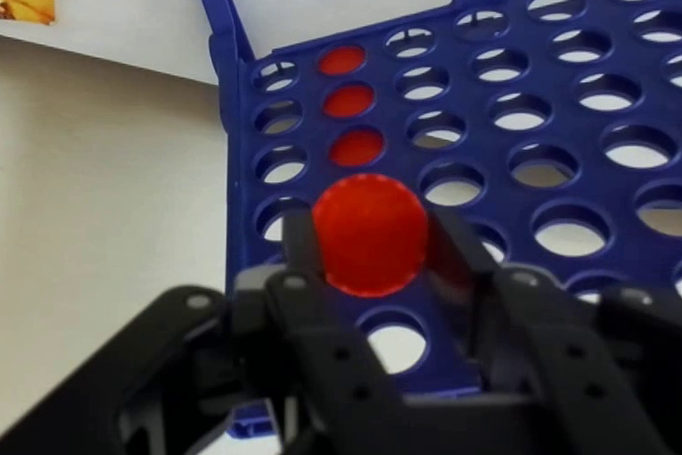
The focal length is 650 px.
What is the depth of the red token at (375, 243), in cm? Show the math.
Real size ~ 3.0 cm
Edge pixels: (360, 174), (387, 294)
Apparent size = sqrt((387 - 360)**2 + (294 - 174)**2) = 123 px
Distance = focal length * real size / apparent size = 650 * 3.0 / 123 = 15.9 cm
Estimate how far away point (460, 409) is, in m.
0.095
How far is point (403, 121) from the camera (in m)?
0.277
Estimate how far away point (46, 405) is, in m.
0.092
